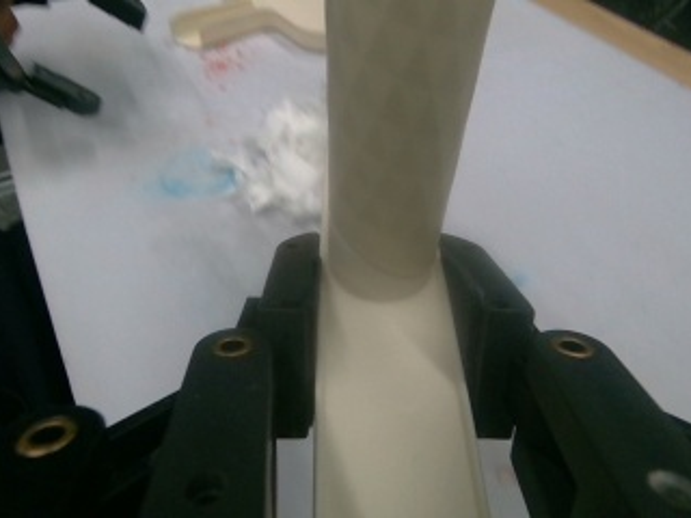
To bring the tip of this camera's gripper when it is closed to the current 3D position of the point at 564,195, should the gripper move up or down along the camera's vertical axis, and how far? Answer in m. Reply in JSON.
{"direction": "up", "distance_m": 0.048}

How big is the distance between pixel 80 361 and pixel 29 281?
0.373 ft

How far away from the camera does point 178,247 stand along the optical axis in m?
0.269

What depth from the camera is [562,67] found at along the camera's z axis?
40.5cm

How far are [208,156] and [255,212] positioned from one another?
0.065 meters

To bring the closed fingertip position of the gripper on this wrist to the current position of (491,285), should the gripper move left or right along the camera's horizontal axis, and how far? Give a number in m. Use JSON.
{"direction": "right", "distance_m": 0.019}

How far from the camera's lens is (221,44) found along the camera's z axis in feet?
1.332

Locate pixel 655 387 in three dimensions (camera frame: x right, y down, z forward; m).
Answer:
(0.151, 0.063, 0.229)

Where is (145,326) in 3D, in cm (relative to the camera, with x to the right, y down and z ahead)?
(-10.2, 3.5, 23.7)

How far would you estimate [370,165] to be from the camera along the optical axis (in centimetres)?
7.5

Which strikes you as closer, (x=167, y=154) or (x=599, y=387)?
(x=599, y=387)

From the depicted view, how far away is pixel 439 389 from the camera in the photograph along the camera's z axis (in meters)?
0.079

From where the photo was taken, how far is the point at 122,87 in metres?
0.362

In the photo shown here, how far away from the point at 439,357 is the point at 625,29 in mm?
547

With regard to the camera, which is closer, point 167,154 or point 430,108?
point 430,108

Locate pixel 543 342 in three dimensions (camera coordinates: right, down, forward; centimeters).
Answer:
(3.1, 1.3, 7.3)

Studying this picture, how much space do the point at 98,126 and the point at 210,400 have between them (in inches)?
13.24

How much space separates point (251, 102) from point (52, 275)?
18.7 centimetres

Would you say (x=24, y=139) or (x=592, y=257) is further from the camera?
(x=24, y=139)

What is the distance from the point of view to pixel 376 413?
7.6 cm

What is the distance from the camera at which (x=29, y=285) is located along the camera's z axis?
298 mm

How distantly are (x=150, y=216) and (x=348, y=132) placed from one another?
0.240 meters

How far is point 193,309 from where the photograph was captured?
0.800 ft

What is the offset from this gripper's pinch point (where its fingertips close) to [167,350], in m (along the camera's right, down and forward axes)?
(-0.095, 0.039, 0.117)

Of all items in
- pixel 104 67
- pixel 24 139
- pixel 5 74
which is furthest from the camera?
pixel 104 67

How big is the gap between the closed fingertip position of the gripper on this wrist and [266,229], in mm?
176

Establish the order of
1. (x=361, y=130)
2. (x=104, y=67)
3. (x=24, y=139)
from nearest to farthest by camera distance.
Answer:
(x=361, y=130), (x=24, y=139), (x=104, y=67)
